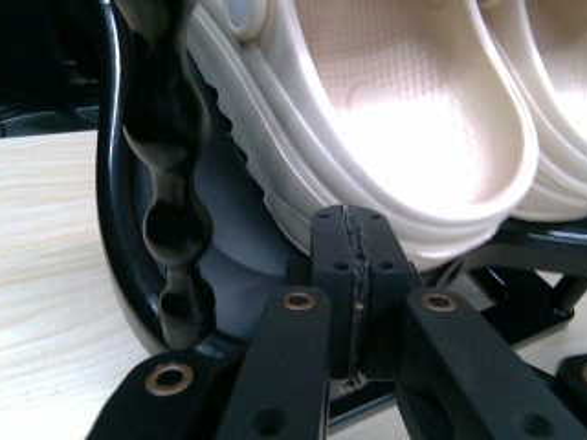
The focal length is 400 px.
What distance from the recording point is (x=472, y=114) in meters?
0.148

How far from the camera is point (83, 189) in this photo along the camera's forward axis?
0.344 meters

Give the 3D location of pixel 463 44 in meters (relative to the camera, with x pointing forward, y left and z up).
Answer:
(0.146, -0.064, 0.066)

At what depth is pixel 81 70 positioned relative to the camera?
184.9 cm

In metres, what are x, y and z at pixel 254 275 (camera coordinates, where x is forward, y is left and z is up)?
(0.136, 0.013, -0.019)

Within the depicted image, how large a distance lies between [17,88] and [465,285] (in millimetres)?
1829

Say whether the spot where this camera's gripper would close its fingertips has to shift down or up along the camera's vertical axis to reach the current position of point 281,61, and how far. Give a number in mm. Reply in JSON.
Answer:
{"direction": "up", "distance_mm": 53}

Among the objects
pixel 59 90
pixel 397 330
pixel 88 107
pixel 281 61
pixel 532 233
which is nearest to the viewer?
pixel 397 330

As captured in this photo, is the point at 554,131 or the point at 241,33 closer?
the point at 241,33

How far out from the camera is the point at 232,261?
0.139 metres

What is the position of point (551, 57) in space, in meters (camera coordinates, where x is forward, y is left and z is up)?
(0.184, -0.124, 0.078)

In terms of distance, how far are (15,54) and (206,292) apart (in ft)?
5.829

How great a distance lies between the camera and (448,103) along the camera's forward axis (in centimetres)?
15.1

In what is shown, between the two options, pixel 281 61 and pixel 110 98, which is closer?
pixel 281 61

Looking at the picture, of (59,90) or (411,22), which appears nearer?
(411,22)

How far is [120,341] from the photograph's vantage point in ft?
0.779

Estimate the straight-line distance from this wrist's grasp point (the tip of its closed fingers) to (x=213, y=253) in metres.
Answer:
0.050

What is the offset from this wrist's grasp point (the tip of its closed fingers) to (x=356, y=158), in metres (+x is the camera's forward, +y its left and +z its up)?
(0.006, -0.004, 0.026)

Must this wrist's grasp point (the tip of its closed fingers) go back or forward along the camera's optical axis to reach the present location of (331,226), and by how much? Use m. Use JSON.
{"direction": "back", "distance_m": 0.018}

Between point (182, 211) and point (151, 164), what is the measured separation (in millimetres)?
14

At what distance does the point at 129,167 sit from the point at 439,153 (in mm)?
111

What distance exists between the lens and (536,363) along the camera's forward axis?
0.819ft

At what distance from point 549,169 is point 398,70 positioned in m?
0.074

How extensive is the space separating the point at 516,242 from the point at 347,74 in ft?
0.337

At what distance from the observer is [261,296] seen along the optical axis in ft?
0.425

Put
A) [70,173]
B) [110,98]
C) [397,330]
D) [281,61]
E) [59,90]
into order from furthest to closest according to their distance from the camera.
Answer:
[59,90], [70,173], [110,98], [281,61], [397,330]

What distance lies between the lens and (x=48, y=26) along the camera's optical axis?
1361 millimetres
